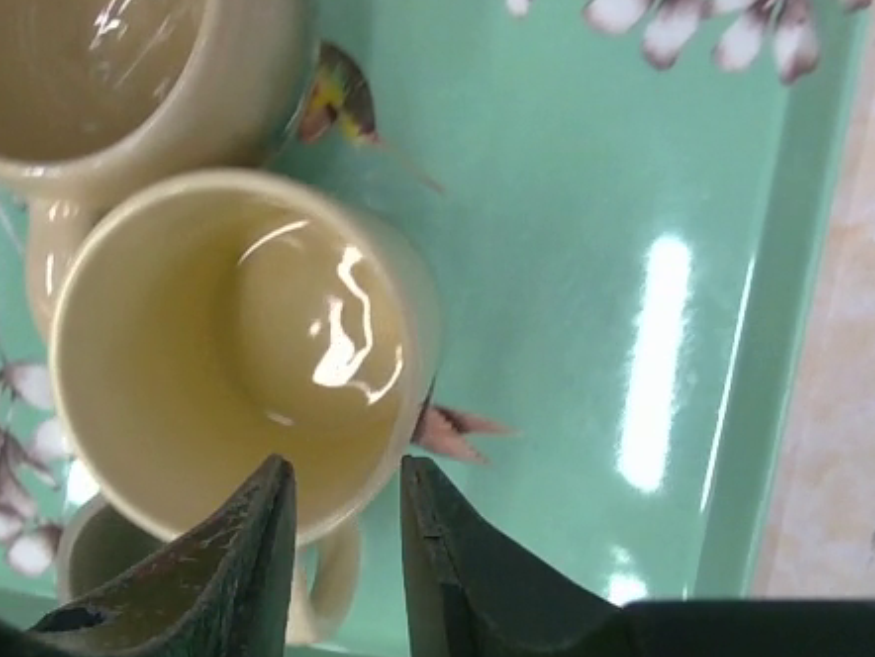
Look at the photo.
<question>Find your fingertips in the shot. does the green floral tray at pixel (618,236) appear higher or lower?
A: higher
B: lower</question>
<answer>A: higher</answer>
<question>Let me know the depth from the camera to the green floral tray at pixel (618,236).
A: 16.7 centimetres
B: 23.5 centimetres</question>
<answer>B: 23.5 centimetres</answer>
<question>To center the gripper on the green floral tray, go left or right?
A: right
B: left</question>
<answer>A: right</answer>
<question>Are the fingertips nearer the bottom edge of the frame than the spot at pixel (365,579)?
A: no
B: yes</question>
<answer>A: no</answer>
